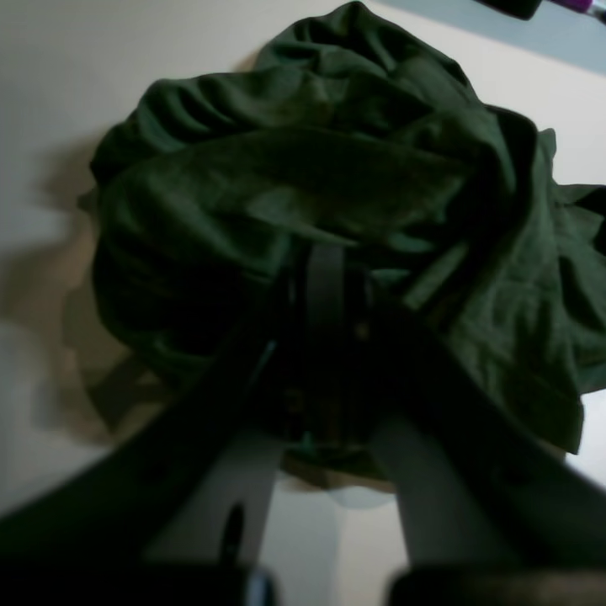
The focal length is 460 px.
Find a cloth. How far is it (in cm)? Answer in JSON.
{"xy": [343, 146], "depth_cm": 19.0}
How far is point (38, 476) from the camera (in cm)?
17.5
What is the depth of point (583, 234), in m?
0.264
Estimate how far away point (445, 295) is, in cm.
18.9
